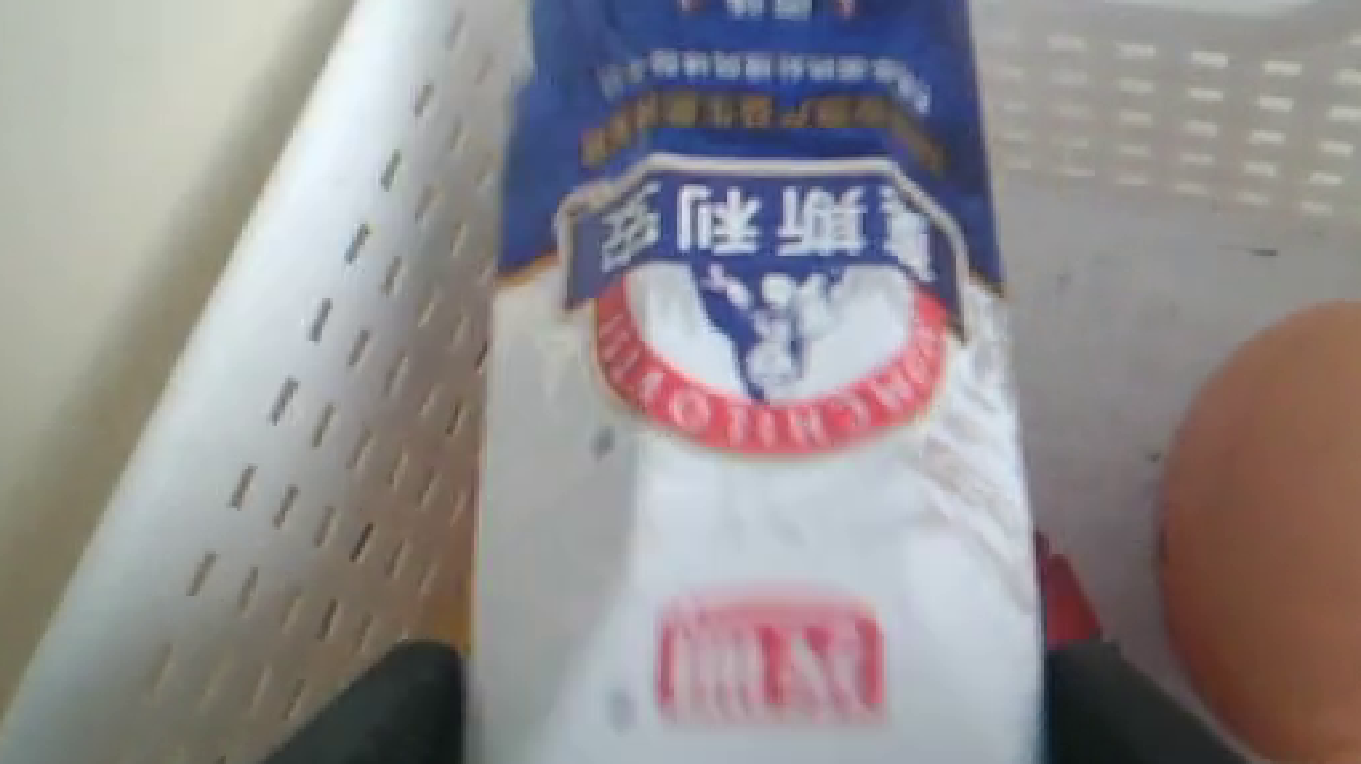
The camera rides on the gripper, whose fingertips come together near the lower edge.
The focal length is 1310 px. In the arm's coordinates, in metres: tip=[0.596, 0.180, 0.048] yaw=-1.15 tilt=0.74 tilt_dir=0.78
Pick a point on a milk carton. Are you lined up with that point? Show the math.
Milk carton: at (749, 400)
Going straight down, the gripper lands at: (759, 743)
Offset right in the image: about 0.006 m
Offset up in the image: about 0.025 m
Image right, in the arm's axes = (cos(yaw), sin(yaw)) = (cos(-1.15), sin(-1.15)) = (0.408, -0.913)
Image up, in the arm's axes = (-sin(yaw), cos(yaw)) = (0.913, 0.408)
Move = offset right * image right + offset up * image up = 0.006 * (0.408, -0.913) + 0.025 * (0.913, 0.408) = (0.025, 0.005) m
New position = tip + move = (0.596, 0.180) + (0.025, 0.005) = (0.621, 0.185) m
Distance to move = sqrt(0.025^2 + 0.005^2) = 0.025 m
Lined up (within 0.02 m)? 0.025 >= 0.02, so no
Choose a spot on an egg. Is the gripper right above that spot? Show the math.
Egg: at (1349, 533)
Going straight down, the gripper lands at: (759, 743)
Offset right in the image: about 0.057 m
Offset up in the image: about 0.025 m
Image right, in the arm's axes = (cos(yaw), sin(yaw)) = (cos(-1.15), sin(-1.15)) = (0.408, -0.913)
Image up, in the arm's axes = (-sin(yaw), cos(yaw)) = (0.913, 0.408)
Move = offset right * image right + offset up * image up = 0.057 * (0.408, -0.913) + 0.025 * (0.913, 0.408) = (0.046, -0.042) m
New position = tip + move = (0.596, 0.180) + (0.046, -0.042) = (0.642, 0.138) m
Distance to move = sqrt(0.046^2 + (-0.042)^2) = 0.062 m
Lined up (within 0.02 m)? 0.062 >= 0.02, so no
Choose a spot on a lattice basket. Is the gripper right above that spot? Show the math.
Lattice basket: at (296, 480)
Going straight down, the gripper lands at: (759, 743)
Offset right in the image: about -0.056 m
Offset up in the image: about 0.029 m
Image right, in the arm's axes = (cos(yaw), sin(yaw)) = (cos(-1.15), sin(-1.15)) = (0.408, -0.913)
Image up, in the arm's axes = (-sin(yaw), cos(yaw)) = (0.913, 0.408)
Move = offset right * image right + offset up * image up = -0.056 * (0.408, -0.913) + 0.029 * (0.913, 0.408) = (0.004, 0.063) m
New position = tip + move = (0.596, 0.180) + (0.004, 0.063) = (0.600, 0.243) m
Distance to move = sqrt(0.004^2 + 0.063^2) = 0.063 m
Lined up (within 0.02 m)? 0.063 >= 0.02, so no
